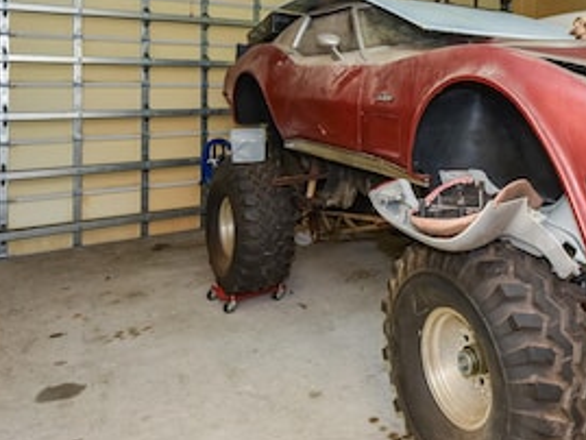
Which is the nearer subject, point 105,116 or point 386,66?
point 386,66

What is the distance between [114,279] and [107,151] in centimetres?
193

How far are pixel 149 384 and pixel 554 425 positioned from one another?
2388 mm

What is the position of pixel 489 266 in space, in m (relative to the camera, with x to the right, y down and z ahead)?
(0.74, 0.18, 2.14)

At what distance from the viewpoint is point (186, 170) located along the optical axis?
7568 mm

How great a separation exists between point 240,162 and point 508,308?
9.83ft

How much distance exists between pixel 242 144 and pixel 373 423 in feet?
7.97

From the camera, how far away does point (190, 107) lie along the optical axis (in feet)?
24.1

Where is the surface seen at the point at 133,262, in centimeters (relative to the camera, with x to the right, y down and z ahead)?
(-142, 34, 629)

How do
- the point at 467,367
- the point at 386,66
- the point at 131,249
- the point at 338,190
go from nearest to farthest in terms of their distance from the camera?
1. the point at 467,367
2. the point at 386,66
3. the point at 338,190
4. the point at 131,249

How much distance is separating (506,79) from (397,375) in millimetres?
1380

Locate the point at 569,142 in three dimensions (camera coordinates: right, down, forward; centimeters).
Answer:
(101, -27, 197)

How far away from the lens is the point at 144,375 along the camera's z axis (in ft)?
12.5

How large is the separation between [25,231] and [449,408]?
214 inches

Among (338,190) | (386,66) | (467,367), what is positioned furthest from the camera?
(338,190)

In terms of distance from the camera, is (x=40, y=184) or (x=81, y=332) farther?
(x=40, y=184)

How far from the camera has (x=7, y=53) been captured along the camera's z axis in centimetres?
646

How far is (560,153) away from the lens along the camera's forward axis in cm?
200

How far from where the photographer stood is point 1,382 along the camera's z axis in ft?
12.9

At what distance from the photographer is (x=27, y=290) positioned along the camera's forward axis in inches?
221

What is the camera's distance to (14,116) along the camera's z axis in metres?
6.58

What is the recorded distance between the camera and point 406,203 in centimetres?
256

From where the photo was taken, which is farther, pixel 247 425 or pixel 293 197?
pixel 293 197
